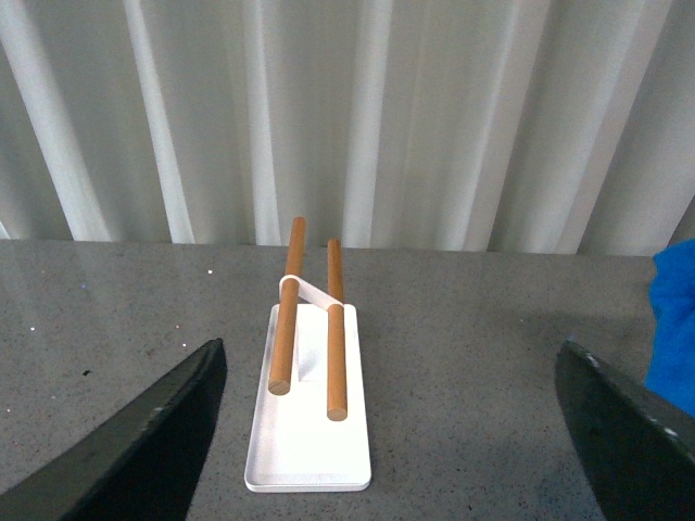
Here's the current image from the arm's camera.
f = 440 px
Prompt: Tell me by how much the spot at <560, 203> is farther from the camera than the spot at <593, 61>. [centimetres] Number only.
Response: 11.1

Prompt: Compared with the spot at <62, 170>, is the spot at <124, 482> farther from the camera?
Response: no

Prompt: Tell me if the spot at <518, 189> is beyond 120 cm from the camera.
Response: no

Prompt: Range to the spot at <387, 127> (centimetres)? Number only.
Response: 60.9

